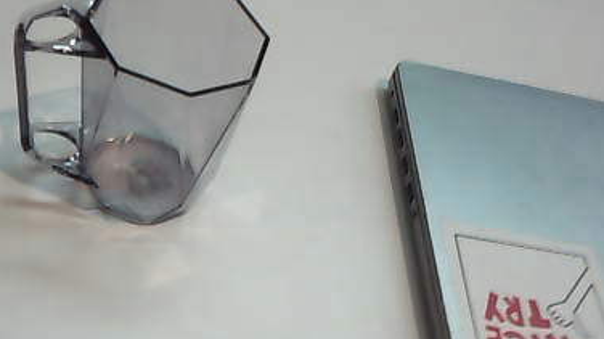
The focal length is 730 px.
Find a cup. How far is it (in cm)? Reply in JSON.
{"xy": [167, 45], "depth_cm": 35.4}
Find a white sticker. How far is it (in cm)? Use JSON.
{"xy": [543, 322], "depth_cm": 36.6}
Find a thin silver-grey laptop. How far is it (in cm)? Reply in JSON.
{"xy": [564, 209], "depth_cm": 42.2}
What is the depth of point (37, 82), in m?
0.415
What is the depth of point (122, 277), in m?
0.350
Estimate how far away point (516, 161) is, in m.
0.438
